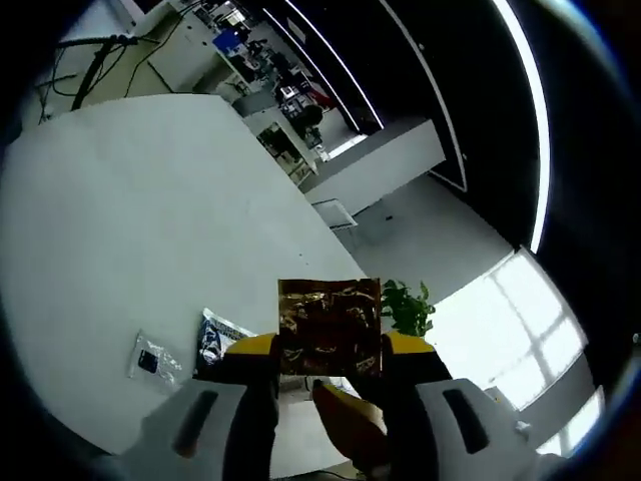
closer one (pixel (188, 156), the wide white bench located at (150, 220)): The wide white bench located at (150, 220).
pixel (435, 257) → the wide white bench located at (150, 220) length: 3.07 m.
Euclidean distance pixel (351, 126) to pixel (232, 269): 6.29 m.
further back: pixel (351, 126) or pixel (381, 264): Pixel (351, 126).
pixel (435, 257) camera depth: 2.70 m.
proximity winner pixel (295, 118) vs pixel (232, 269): Pixel (232, 269).
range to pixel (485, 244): 2.33 m.
